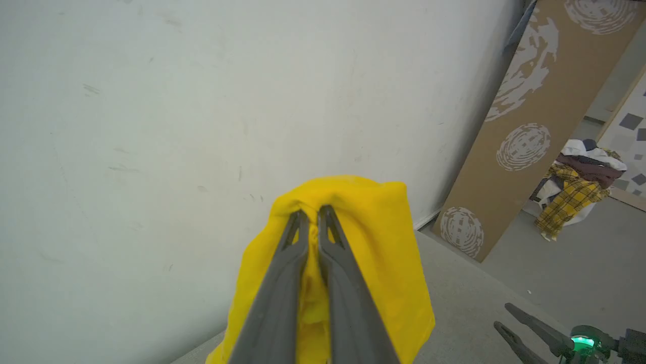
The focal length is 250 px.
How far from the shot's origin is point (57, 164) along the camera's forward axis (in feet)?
0.80

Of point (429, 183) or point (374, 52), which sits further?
point (429, 183)

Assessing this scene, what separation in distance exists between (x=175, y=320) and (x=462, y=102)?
0.89 m

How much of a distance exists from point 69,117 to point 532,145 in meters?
1.01

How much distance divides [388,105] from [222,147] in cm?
34.8

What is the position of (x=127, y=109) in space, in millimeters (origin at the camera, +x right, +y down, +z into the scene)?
(-205, -73, 258)

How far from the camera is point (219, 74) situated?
11.69 inches

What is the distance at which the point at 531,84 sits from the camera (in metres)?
0.68

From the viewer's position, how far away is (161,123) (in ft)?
0.94

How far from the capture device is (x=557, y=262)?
3.225 feet

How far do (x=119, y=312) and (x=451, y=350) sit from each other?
1.816ft

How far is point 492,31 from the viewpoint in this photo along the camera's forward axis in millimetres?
636

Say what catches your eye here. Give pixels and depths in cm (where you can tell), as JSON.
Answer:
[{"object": "brown patterned board", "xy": [524, 131], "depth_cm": 73.0}, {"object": "garment", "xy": [383, 242]}]

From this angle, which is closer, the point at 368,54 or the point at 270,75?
the point at 270,75

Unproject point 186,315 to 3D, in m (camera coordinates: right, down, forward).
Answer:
(-0.259, 0.266, 0.472)

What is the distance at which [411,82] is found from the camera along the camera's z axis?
1.739 feet

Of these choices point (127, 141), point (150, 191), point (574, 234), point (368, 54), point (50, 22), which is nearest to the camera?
point (50, 22)

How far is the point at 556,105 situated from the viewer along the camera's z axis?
650mm
